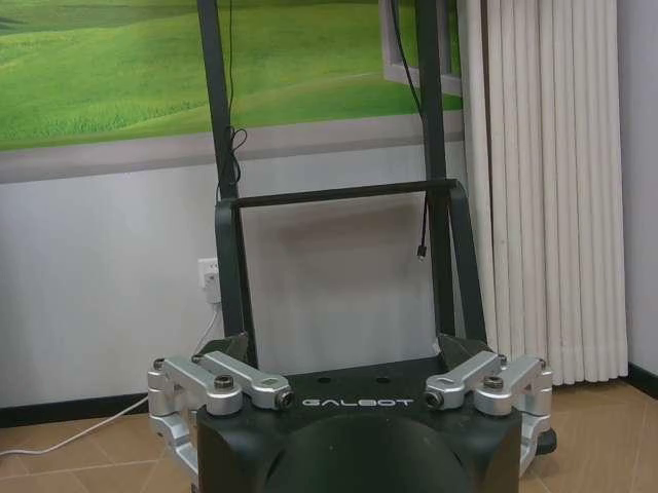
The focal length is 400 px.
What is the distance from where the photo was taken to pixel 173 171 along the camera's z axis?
1.095m

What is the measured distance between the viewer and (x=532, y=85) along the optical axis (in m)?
0.972

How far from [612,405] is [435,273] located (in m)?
0.543

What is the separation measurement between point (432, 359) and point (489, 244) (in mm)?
368

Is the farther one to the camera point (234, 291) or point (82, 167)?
point (82, 167)

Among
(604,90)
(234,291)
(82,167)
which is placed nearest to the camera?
(234,291)

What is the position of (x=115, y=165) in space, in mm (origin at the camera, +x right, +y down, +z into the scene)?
(-566, -228, 1085)

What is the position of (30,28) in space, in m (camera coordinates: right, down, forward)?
(-0.757, -0.572, 1.030)

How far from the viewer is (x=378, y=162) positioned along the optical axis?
112.1 centimetres

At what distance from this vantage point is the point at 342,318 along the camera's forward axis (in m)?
1.173

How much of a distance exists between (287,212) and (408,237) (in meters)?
0.353

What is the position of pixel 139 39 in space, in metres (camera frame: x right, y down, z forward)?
(-0.485, -0.553, 1.046)

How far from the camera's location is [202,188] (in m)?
1.105

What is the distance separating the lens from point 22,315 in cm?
112.6

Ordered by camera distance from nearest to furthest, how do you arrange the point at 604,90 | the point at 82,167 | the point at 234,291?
the point at 234,291 → the point at 604,90 → the point at 82,167

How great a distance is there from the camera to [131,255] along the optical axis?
1119 mm

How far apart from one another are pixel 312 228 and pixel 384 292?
11.01 inches

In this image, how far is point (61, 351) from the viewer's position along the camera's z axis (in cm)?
114.6

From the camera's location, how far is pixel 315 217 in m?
1.129

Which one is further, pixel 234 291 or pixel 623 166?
pixel 623 166

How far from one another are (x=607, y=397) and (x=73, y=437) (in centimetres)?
141.3

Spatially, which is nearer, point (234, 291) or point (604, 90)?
point (234, 291)

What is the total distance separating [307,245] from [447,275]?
38.7 cm
